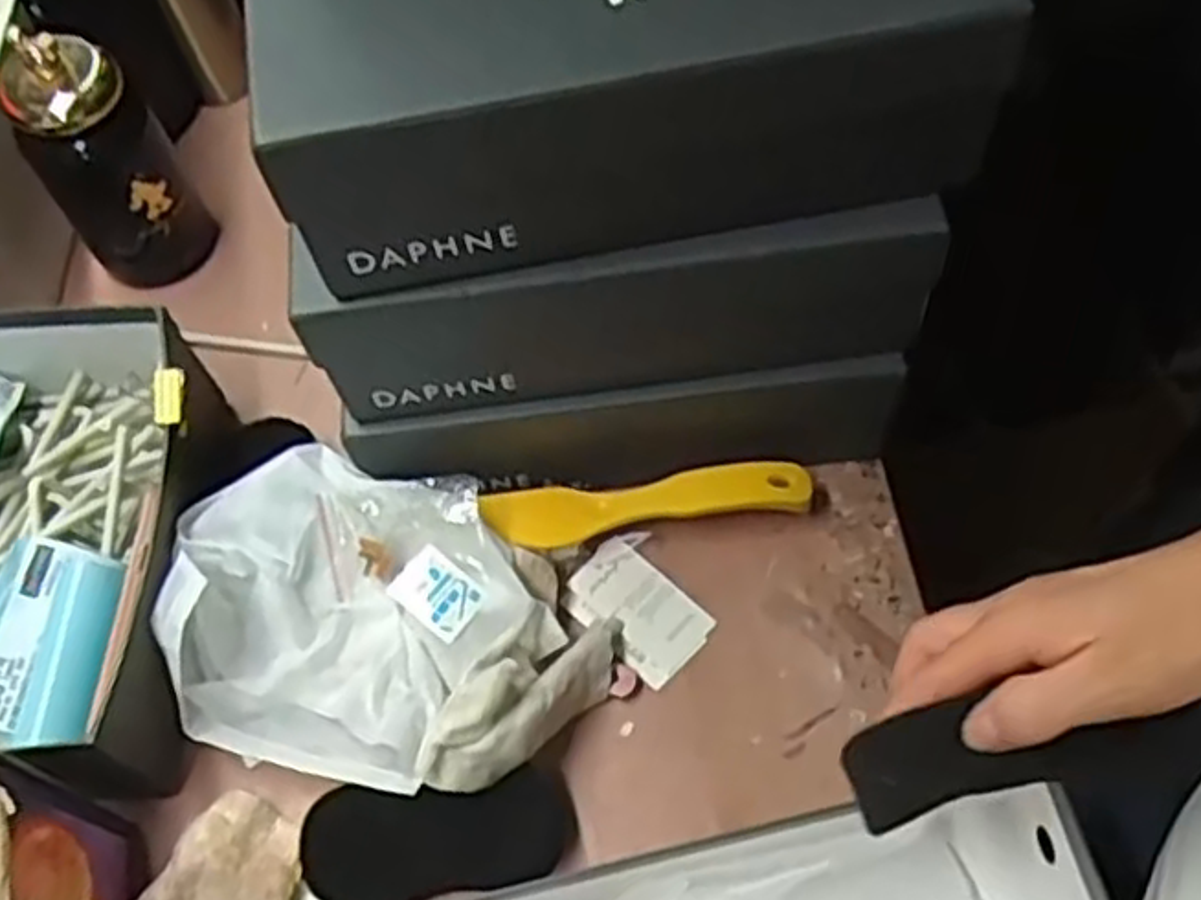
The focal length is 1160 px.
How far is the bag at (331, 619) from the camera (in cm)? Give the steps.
Endpoints: (175, 540), (551, 648)
Real size ≈ 20.5 cm
Size in pixels = √((551 - 175)² + (648 - 540)²) = 391 px
Distance from the camera = focal length × real size / size in pixels = 1160 × 20.5 / 391 = 60.8 cm
